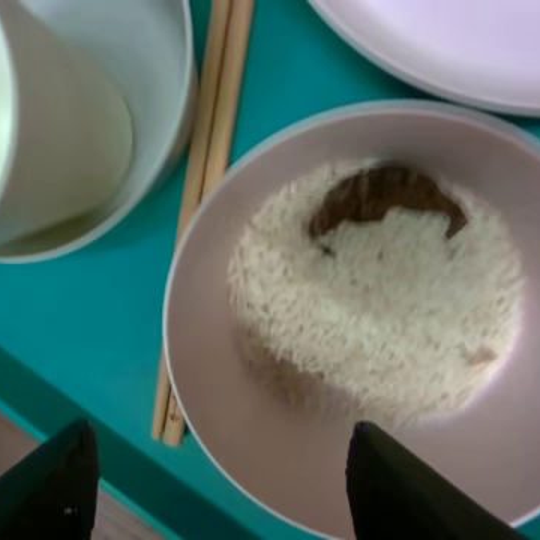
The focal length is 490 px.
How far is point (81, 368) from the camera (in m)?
0.200
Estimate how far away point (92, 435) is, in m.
0.092
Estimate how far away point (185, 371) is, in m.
0.142
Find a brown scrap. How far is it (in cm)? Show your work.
Location: (387, 198)
Opposite edges: (321, 201), (456, 201)
Size in the image = 456 - 321 = 135 px
True size ≈ 4.0 cm
Depth = focal length * true size / size in the image = 490 * 4.0 / 135 = 14.5 cm
